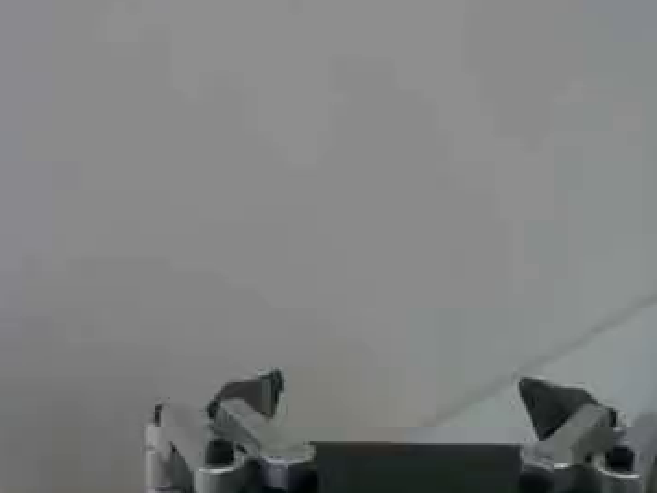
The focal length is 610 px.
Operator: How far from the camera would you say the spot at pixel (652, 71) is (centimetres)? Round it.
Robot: 60 cm.
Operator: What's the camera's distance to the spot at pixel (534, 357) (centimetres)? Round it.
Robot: 72 cm.
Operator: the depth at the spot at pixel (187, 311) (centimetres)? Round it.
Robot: 77 cm.
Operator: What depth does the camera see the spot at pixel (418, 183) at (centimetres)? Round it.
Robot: 67 cm.
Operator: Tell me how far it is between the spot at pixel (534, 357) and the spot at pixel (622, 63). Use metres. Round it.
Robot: 0.35 m.
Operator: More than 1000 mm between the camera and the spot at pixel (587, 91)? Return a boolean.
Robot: False
